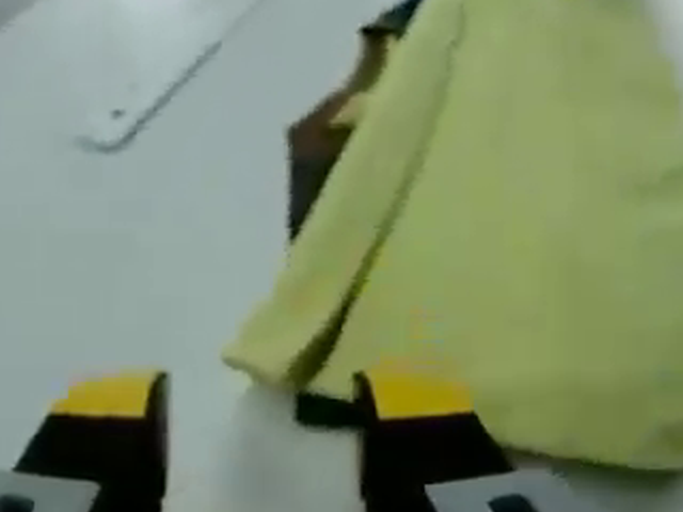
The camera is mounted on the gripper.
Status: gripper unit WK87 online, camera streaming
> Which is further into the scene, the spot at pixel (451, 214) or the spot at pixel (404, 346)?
The spot at pixel (451, 214)
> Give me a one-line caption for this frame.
A gripper with yellow-tipped jaws next to a yellow-green cloth on a white surface.
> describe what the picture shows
A blurry wrist-camera view of a pale surface with a folded yellow-green fabric on the right, something dark and brown partly hidden behind it, and two black and yellow gripper jaws at the bottom.
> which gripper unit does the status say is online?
The status says unit WK87 is online.
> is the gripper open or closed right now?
Open
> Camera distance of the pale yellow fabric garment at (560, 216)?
About 7.5 inches
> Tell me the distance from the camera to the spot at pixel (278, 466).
About 6.1 inches
